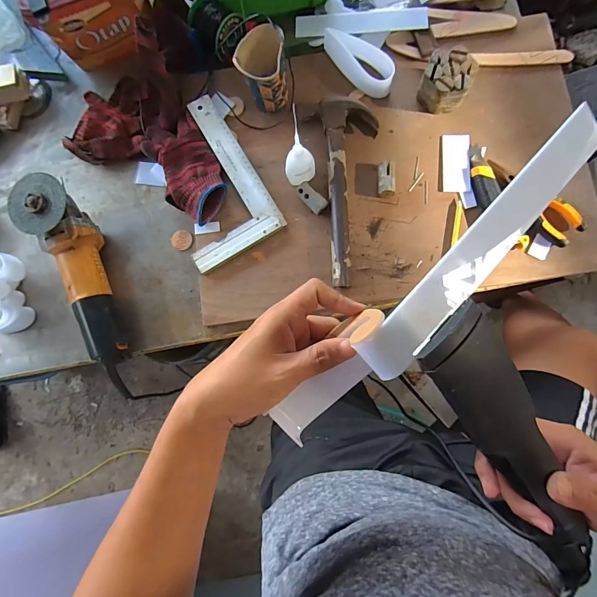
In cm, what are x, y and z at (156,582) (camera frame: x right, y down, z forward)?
(-10.6, 21.1, 26.5)

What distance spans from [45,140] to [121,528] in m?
0.652

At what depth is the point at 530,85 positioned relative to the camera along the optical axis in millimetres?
545

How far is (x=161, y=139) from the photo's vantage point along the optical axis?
572mm

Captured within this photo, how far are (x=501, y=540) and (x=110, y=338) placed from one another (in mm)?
555

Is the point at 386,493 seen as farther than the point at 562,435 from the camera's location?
Yes

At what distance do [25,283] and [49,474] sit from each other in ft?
3.315

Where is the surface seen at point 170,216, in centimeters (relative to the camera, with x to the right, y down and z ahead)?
(-20.8, -13.3, 57.8)

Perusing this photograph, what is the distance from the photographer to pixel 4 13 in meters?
0.468

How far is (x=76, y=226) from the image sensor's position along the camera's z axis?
1.698 feet

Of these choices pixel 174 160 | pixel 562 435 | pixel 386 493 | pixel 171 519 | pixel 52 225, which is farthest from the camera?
pixel 174 160

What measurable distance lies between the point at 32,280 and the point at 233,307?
35.2 centimetres

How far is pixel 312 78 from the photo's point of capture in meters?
0.567

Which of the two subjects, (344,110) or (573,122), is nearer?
(573,122)

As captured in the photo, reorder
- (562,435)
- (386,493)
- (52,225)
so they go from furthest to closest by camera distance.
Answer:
(52,225), (386,493), (562,435)

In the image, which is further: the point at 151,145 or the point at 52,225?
the point at 151,145

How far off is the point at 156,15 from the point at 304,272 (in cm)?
46.0

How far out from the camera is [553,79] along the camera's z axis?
0.541 meters

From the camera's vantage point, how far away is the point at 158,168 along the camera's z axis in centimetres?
57.0

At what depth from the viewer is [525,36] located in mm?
549

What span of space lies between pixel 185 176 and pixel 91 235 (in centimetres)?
16.8

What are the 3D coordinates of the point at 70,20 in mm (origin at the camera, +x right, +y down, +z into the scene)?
(-348, -423, 542)
